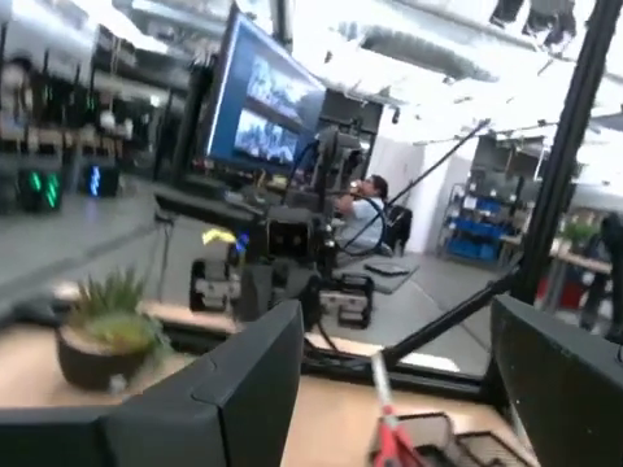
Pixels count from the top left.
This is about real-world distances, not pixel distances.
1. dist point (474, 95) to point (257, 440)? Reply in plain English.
Point (474, 95) and point (257, 440) are 550.9 centimeters apart.
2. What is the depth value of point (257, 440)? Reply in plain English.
Relative to the camera, point (257, 440) sits at a depth of 7.3 centimeters.
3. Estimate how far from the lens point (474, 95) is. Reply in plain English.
The distance from the camera to point (474, 95) comes out to 491.7 centimeters.
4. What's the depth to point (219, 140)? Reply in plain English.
Along the camera's viewing axis, point (219, 140) is 116.8 centimeters out.
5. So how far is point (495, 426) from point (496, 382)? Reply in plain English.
distance from point (495, 426) to point (496, 382) is roughly 8.6 centimeters
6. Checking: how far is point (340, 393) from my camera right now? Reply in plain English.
Point (340, 393) lies at roughly 61.2 centimeters from the camera.
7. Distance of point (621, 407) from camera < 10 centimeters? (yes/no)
Yes
